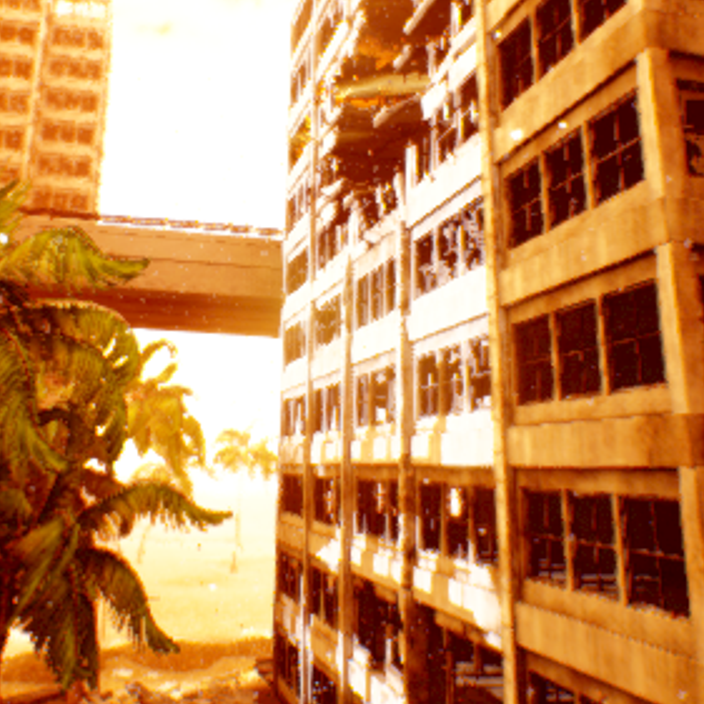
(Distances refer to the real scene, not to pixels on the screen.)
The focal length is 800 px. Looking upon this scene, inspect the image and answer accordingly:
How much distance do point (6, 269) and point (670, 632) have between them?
10.4m

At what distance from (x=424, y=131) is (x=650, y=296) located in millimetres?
15630

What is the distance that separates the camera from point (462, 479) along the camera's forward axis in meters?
17.9

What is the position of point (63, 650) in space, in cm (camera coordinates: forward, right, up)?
(909, -322, -321)

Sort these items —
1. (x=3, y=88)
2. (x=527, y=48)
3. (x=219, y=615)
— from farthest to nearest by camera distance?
(x=3, y=88) > (x=219, y=615) > (x=527, y=48)

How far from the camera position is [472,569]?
17.4 meters

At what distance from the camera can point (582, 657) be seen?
13.4 metres

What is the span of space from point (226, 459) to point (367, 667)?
153 feet

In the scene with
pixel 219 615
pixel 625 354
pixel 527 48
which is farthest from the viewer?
pixel 219 615

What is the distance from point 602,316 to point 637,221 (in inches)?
68.9

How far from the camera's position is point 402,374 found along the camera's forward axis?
68.0ft

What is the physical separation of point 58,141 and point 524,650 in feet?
196

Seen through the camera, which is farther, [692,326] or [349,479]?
[349,479]

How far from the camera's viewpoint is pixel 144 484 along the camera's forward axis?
37.7 ft

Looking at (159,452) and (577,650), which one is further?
(159,452)

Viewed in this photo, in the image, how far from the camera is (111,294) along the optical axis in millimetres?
38046

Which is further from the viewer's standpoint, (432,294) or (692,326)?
(432,294)

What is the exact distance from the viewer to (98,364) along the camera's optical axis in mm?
12228

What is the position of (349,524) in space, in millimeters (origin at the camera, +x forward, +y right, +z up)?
(24998, -227, -4941)

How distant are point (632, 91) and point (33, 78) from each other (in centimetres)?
5674

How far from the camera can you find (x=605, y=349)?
13.2 m

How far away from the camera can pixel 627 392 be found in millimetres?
12602

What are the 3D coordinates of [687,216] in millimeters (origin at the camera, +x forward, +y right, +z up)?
(11684, 4666, 1996)
